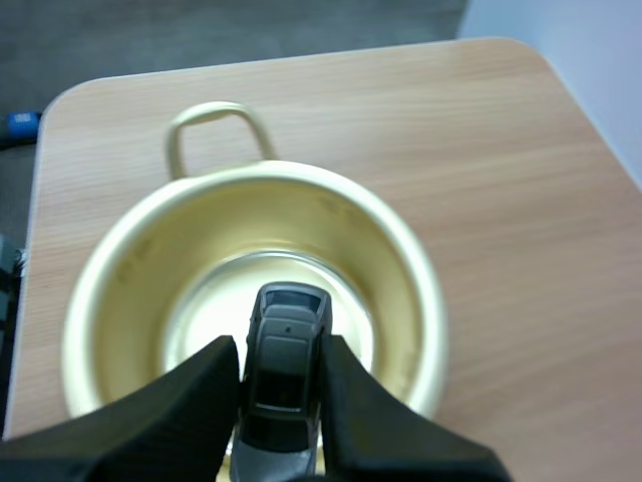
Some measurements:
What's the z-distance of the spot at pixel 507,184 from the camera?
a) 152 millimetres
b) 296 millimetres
b
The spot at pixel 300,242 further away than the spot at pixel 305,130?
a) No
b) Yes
a
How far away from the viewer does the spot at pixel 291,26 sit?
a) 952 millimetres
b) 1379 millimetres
b
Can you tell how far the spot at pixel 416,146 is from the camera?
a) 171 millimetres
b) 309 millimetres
b
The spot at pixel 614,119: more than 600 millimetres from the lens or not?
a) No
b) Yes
a
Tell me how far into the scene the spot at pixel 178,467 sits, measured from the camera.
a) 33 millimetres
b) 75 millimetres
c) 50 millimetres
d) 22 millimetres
b
